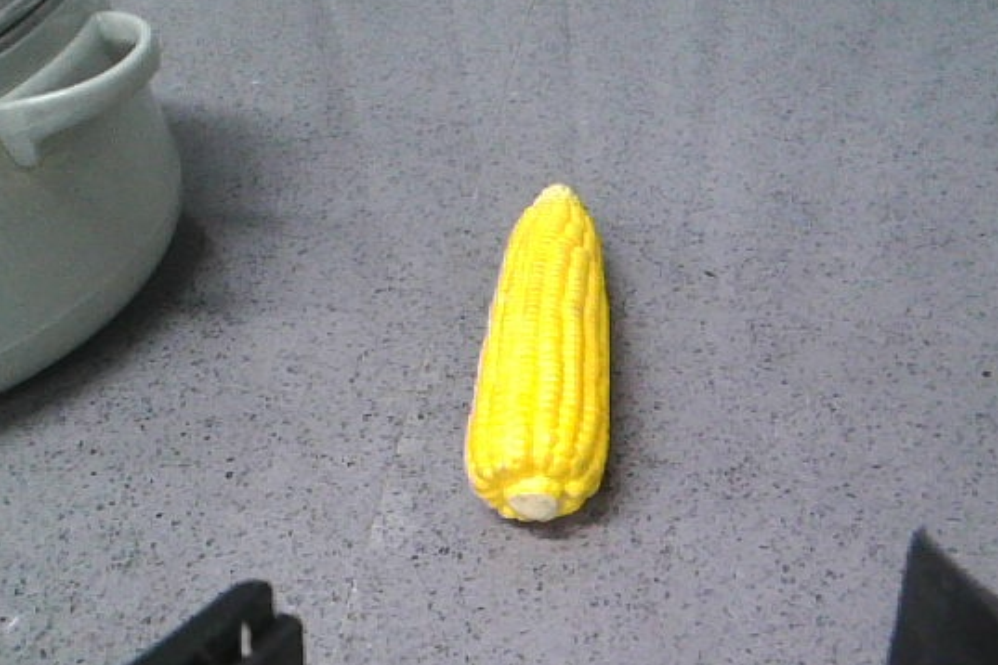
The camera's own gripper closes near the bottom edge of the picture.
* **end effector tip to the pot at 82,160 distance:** 13 inches
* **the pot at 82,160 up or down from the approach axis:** up
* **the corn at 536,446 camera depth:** 12 inches
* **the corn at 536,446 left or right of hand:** left
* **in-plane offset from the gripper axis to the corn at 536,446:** left 1 inch, down 2 inches
